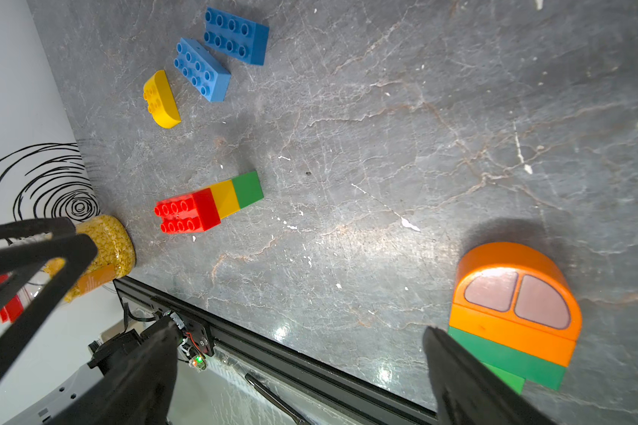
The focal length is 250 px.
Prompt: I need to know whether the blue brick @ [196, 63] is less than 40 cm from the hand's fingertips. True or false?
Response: true

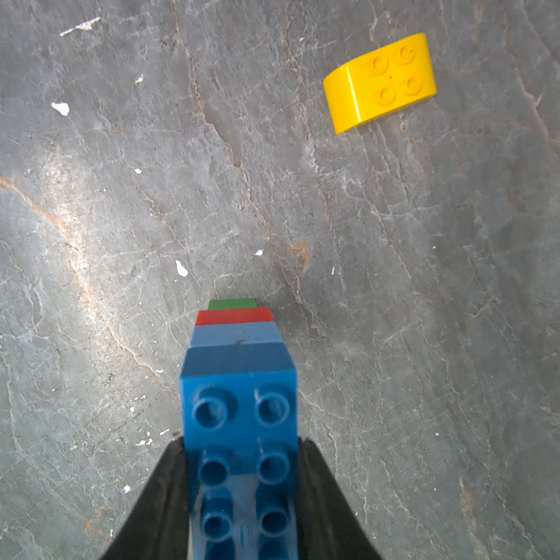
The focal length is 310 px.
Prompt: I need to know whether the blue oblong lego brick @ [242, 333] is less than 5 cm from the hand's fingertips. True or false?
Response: true

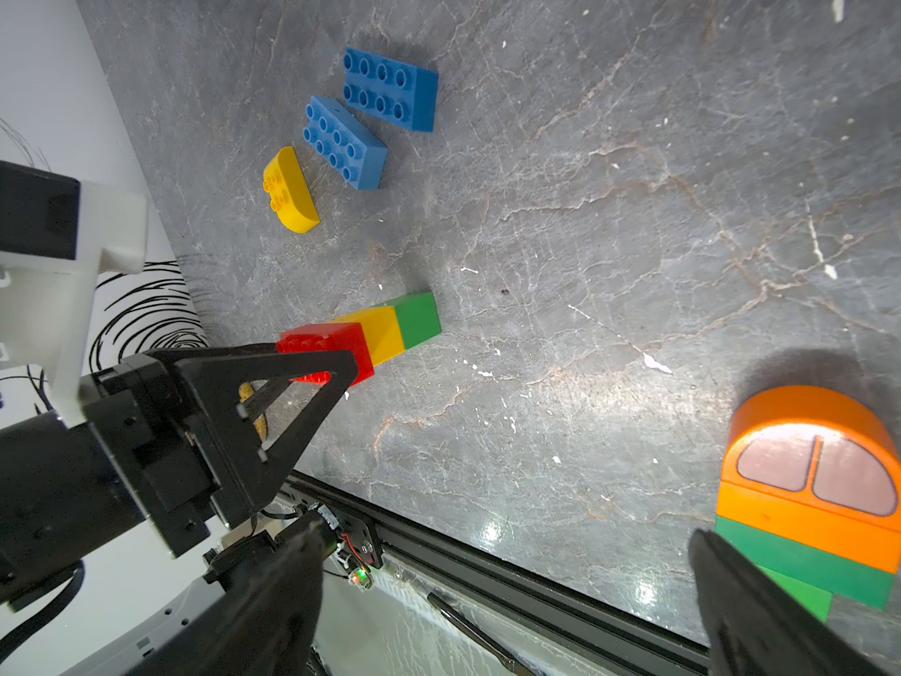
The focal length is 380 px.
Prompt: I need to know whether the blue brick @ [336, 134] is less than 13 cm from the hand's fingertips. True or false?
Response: false

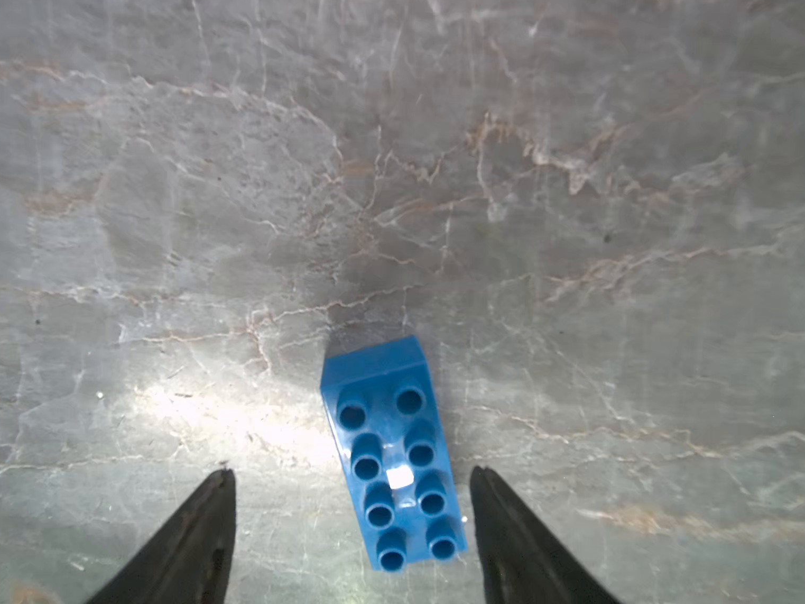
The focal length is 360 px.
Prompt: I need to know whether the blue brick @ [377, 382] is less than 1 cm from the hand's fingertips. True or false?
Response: false

